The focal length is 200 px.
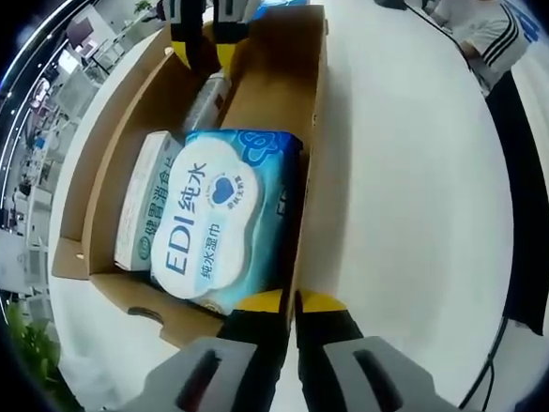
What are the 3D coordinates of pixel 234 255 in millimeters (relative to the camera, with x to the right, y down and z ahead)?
(-23, 28, 107)

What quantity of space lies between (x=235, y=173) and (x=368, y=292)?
13.7cm

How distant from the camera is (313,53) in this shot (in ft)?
0.565

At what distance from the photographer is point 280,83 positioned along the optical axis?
7.93 inches

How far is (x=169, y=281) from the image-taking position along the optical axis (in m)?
0.113

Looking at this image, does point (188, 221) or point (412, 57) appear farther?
point (412, 57)

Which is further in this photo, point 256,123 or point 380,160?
point 256,123

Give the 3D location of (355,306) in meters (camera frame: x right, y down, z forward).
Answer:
(0.065, 0.083, 0.138)

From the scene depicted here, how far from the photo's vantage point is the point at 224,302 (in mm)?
109

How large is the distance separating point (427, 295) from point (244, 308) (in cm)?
15.6

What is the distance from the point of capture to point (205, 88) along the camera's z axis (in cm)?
19.0

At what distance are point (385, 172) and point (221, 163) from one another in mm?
138

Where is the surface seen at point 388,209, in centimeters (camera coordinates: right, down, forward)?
(9.7, 0.3, 15.0)

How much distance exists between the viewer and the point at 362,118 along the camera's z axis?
0.572 ft

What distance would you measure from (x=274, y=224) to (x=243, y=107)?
0.152 metres

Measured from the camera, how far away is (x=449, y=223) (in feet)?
0.429

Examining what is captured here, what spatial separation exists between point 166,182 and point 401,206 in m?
0.201

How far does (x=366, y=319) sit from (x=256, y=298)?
106mm

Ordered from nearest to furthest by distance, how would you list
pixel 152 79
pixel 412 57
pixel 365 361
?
pixel 365 361
pixel 152 79
pixel 412 57

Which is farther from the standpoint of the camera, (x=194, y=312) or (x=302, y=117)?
(x=302, y=117)

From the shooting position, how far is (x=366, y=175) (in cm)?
16.1

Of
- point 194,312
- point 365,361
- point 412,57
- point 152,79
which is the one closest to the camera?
point 365,361

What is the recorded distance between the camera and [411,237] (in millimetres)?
139
